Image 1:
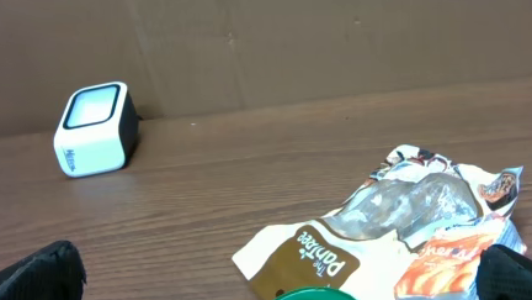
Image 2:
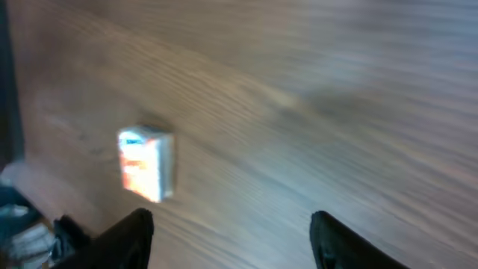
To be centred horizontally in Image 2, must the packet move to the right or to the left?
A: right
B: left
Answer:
A
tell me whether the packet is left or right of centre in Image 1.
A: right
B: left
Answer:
A
